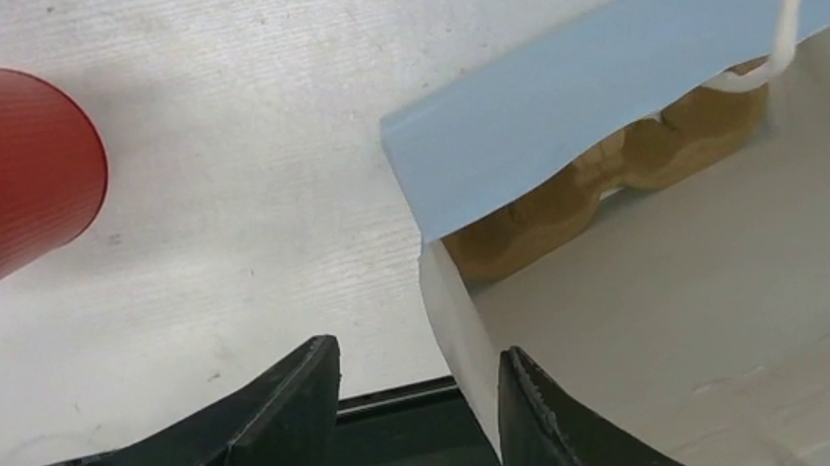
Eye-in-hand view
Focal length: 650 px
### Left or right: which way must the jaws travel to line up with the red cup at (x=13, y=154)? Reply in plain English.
left

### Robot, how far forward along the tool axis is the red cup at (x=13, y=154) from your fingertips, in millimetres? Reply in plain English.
Approx. 133 millimeters.

